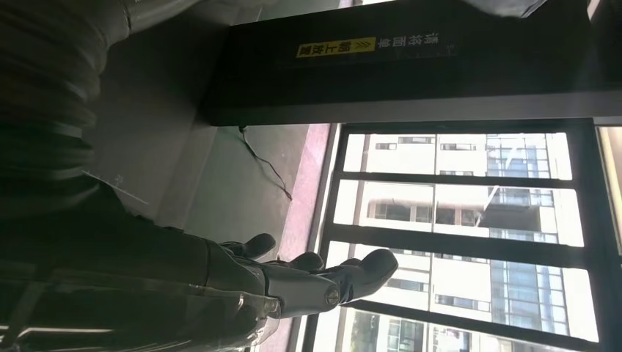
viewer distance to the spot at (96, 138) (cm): 28
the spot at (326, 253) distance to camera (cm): 197
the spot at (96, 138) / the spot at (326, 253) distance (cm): 179
